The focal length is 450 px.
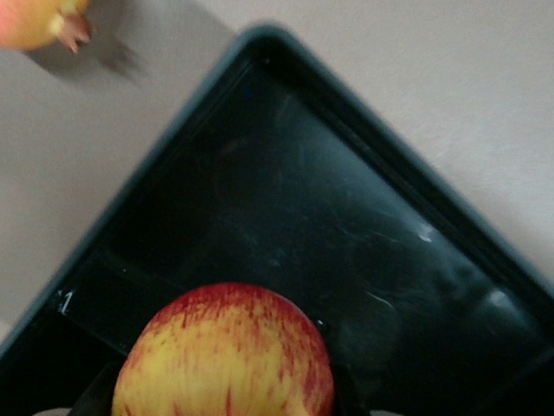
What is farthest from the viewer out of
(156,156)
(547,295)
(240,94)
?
(240,94)

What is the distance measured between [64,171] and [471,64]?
0.25 meters

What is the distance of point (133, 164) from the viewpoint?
27.1 centimetres

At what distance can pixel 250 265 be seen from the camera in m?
0.29

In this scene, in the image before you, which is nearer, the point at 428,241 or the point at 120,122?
the point at 120,122

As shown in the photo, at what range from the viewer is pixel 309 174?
0.910ft

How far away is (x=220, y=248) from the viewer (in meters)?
0.29

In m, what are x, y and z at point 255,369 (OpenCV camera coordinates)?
(-0.006, 0.044, 0.118)

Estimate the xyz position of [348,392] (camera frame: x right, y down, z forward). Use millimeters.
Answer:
(22, 56, 133)

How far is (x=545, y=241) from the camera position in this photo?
0.984 ft

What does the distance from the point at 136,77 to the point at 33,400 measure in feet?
0.64

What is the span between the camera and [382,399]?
337 mm

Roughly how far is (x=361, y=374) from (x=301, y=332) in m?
0.21

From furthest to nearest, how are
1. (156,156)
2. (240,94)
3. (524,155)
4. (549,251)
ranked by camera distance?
(549,251)
(524,155)
(240,94)
(156,156)

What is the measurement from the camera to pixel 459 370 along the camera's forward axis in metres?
0.33

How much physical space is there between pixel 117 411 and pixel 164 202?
0.17 m

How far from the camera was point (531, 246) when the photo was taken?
0.988 ft

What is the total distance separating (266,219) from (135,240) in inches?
3.40

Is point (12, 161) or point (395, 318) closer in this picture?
point (12, 161)

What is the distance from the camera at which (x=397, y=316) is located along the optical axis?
0.31m

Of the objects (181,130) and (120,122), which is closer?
(181,130)

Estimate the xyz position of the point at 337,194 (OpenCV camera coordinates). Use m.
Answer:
(0.037, -0.008, 0.282)

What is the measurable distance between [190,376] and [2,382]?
0.18 meters
